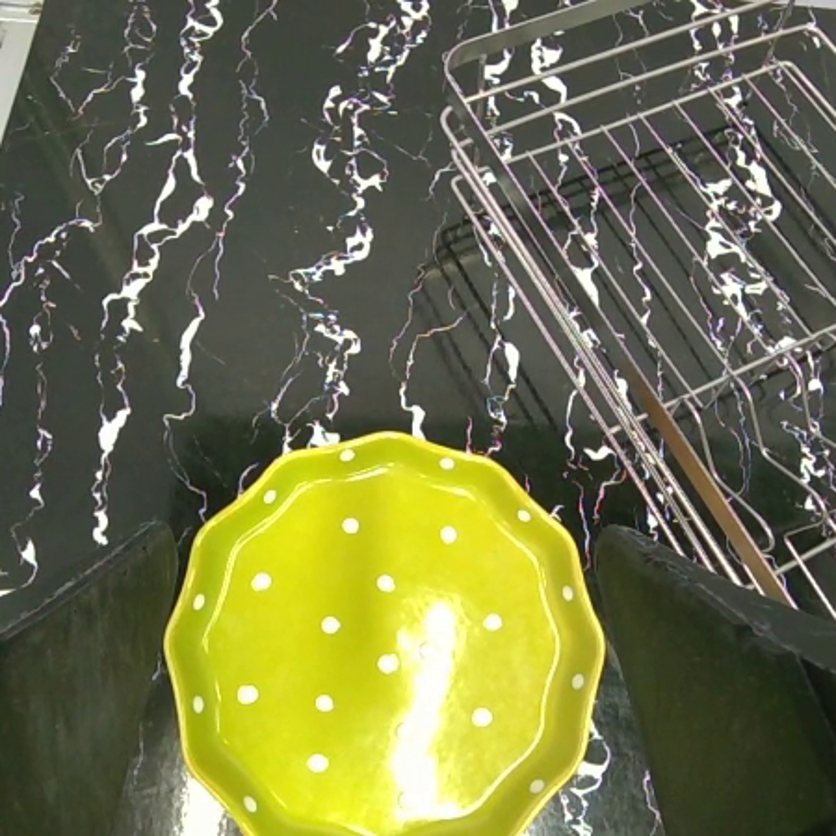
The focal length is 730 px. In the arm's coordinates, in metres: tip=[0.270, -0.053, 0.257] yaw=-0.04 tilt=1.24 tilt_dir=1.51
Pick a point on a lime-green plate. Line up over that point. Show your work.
Lime-green plate: at (387, 640)
Where the gripper would land: (367, 651)
Offset right in the image ~ 0.009 m
Offset up in the image ~ 0.005 m
Image right, in the arm's axes = (cos(yaw), sin(yaw)) = (cos(-0.04), sin(-0.04)) = (0.999, -0.040)
Image up, in the arm's axes = (-sin(yaw), cos(yaw)) = (0.040, 0.999)
Move = offset right * image right + offset up * image up = 0.009 * (0.999, -0.040) + 0.005 * (0.040, 0.999) = (0.009, 0.005) m
Target = tip + move = (0.270, -0.053) + (0.009, 0.005) = (0.279, -0.048) m
Length of the move = sqrt(0.009**2 + 0.005**2) = 0.010 m
Lined up before the move (within 0.02 m)? 0.010 < 0.02, so yes
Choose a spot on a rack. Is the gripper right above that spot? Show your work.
Rack: at (738, 233)
Where the gripper would land: (367, 651)
Offset right in the image ~ 0.249 m
Offset up in the image ~ 0.285 m
Image right, in the arm's axes = (cos(yaw), sin(yaw)) = (cos(-0.04), sin(-0.04)) = (0.999, -0.040)
Image up, in the arm's axes = (-sin(yaw), cos(yaw)) = (0.040, 0.999)
Move = offset right * image right + offset up * image up = 0.249 * (0.999, -0.040) + 0.285 * (0.040, 0.999) = (0.260, 0.275) m
Target = tip + move = (0.270, -0.053) + (0.260, 0.275) = (0.530, 0.222) m
Length of the move = sqrt(0.260**2 + 0.275**2) = 0.378 m
Lined up (within 0.02 m)? 0.378 >= 0.02, so no
